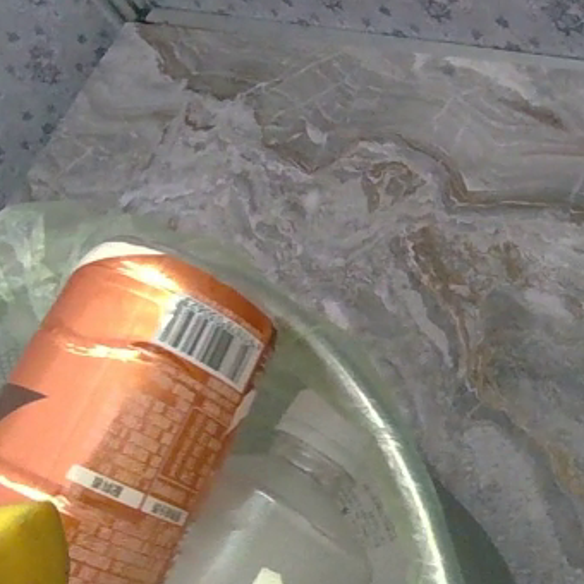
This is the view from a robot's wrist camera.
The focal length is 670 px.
1. Of the two sideways gaps around the orange bottle at (121, 404), is the gap to the left border the smaller one?
Yes
2. Taking the orange bottle at (121, 404) as zero, is the gripper's sideways error toward the camera's right or left?
Right
